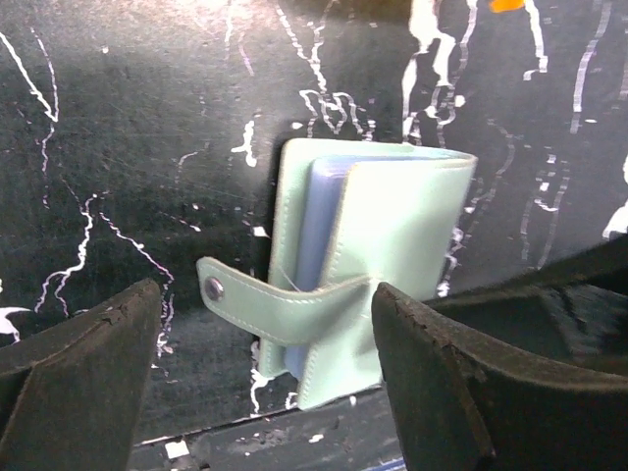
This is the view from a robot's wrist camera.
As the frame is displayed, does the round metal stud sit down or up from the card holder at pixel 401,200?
Down
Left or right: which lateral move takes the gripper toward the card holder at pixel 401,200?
Right
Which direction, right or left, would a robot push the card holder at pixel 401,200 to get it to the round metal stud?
Left
